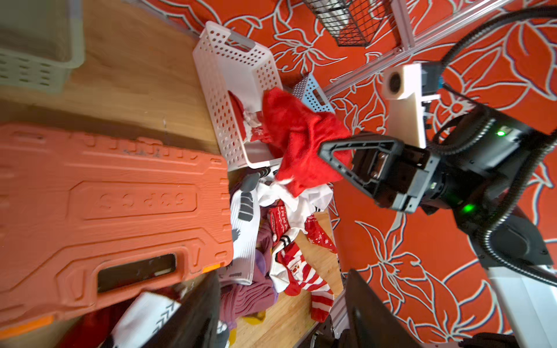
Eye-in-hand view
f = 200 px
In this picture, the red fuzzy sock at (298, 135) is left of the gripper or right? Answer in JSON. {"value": "right"}
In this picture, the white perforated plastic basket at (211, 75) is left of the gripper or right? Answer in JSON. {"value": "left"}
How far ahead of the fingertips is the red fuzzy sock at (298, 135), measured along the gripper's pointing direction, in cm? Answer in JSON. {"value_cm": 14.2}
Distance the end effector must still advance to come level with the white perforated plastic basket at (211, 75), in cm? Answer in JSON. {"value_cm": 38.1}
